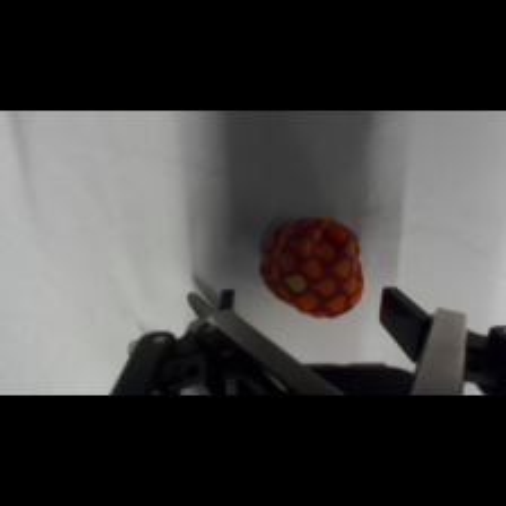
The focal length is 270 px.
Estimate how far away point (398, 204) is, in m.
0.200
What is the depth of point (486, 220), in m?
0.203
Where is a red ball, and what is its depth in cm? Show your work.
Pixel: (312, 267)
Edges: (260, 268), (360, 268)
Apparent size = 360 - 260 = 100 px
Actual size ≈ 6.1 cm
Distance = focal length * actual size / apparent size = 270 * 6.1 / 100 = 16.5 cm
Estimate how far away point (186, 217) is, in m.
0.199
